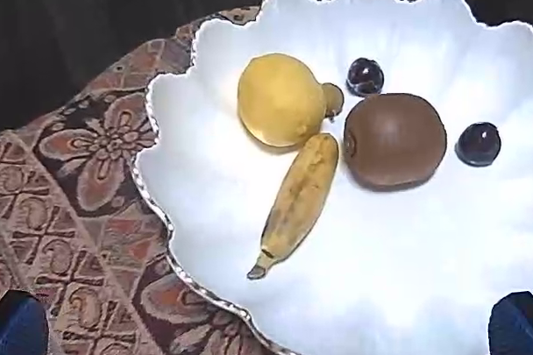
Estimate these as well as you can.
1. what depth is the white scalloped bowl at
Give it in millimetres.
Approximately 291 mm.
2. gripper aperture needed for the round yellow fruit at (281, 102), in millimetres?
Approximately 53 mm.
